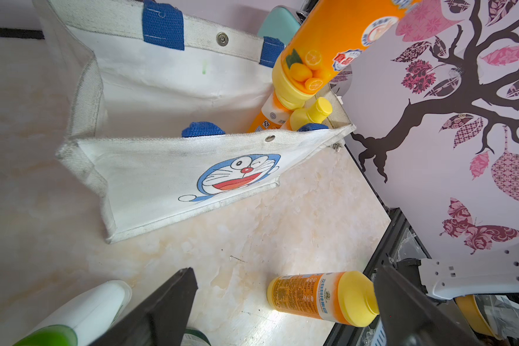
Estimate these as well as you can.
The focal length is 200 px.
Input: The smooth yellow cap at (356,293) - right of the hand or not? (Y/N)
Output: Y.
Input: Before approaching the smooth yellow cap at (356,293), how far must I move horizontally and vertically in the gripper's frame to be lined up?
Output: Right: 3.3in, then down: 5.2in.
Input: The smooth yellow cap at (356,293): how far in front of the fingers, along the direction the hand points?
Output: 3.0in.
